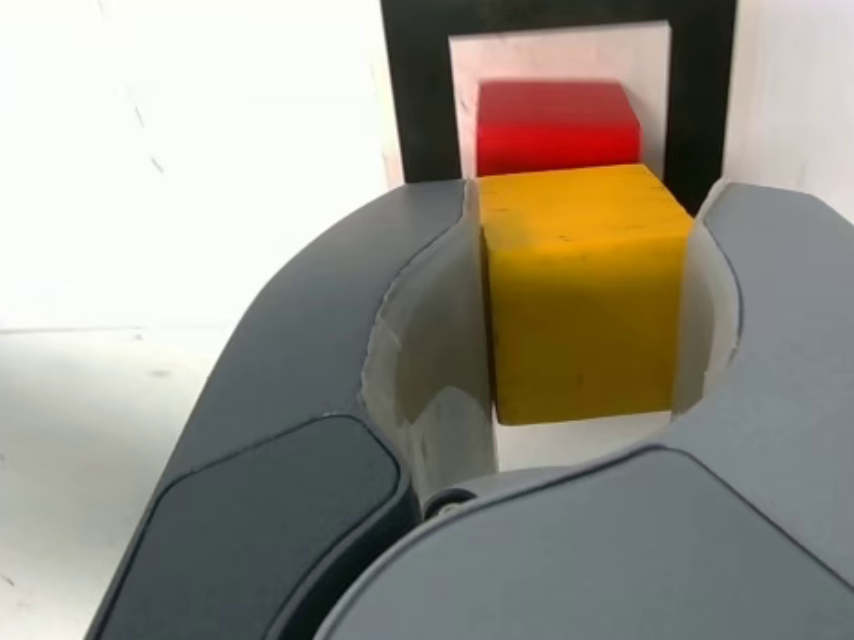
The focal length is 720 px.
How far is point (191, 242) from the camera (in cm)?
23.4
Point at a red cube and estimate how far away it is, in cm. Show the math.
Position in the image: (533, 125)
Opposite edges: (476, 128), (639, 128)
Size in pixels = 639 − 476 = 163 px
Physical size ≈ 3.9 cm
Distance = focal length × physical size / size in pixels = 720 × 3.9 / 163 = 17.2 cm
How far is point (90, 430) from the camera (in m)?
0.277
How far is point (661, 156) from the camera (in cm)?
21.5
